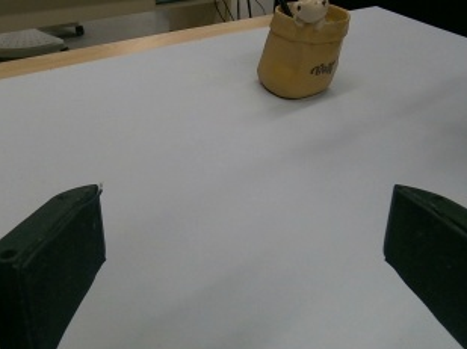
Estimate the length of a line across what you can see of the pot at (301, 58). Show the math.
Real size ≈ 7.5 cm
Edges: (266, 38), (337, 60)
Apparent size = √((337 − 266)² + (60 − 38)²) = 74 px
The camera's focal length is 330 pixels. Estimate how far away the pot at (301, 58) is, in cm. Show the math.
Depth = focal length × real size / apparent size = 330 × 7.5 / 74 = 33.4 cm
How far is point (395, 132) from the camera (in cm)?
31.4
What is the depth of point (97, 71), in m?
0.376
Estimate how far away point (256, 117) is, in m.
0.322
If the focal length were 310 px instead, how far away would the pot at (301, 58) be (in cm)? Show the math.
Depth = focal length × real size / apparent size = 310 × 7.5 / 74 = 31.4 cm
